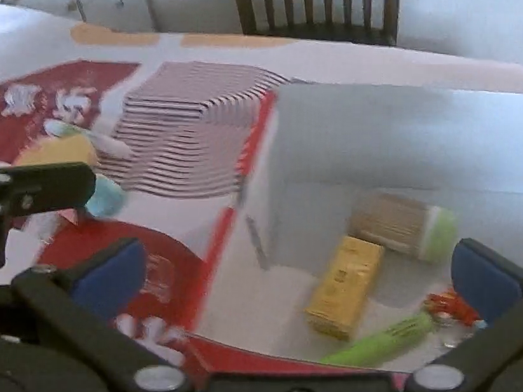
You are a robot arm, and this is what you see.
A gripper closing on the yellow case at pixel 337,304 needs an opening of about 3 cm.
